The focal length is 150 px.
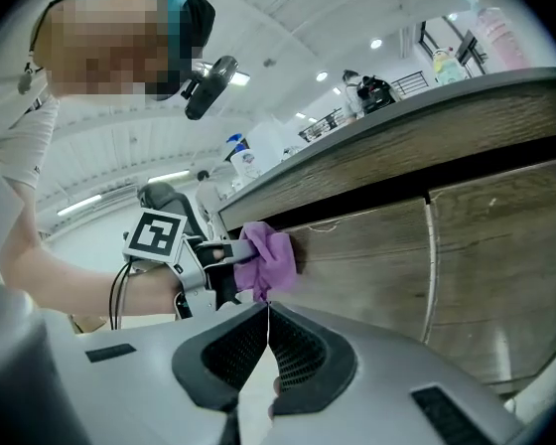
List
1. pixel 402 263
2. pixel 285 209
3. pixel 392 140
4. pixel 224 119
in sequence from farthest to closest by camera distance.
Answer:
pixel 224 119, pixel 285 209, pixel 402 263, pixel 392 140

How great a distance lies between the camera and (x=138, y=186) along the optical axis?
3076 mm

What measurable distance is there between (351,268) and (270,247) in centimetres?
12.7

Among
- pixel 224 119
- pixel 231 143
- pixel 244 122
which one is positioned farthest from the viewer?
pixel 244 122

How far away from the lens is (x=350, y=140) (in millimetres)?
144

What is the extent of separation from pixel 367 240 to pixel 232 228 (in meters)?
0.27

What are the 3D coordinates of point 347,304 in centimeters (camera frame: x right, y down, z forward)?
(11.9, 13.6, 22.2)

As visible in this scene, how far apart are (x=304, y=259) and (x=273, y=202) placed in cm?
10.8

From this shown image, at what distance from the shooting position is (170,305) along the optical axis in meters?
0.14

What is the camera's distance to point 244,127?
3469 millimetres

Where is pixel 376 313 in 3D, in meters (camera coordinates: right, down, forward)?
(0.159, 0.142, 0.194)

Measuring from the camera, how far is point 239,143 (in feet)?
1.25

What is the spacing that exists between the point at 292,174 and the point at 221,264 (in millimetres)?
157

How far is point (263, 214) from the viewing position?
0.26m

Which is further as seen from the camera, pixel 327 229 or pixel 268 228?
pixel 268 228

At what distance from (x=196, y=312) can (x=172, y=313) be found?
32 mm

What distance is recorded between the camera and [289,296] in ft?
1.00

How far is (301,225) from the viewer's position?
22.9cm

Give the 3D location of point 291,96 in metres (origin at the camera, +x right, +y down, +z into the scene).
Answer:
(0.316, -2.683, 2.708)

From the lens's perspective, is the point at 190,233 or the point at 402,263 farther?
the point at 190,233

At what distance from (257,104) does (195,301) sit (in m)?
3.85

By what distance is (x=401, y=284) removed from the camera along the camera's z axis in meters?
0.16

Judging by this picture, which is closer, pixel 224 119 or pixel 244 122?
pixel 224 119
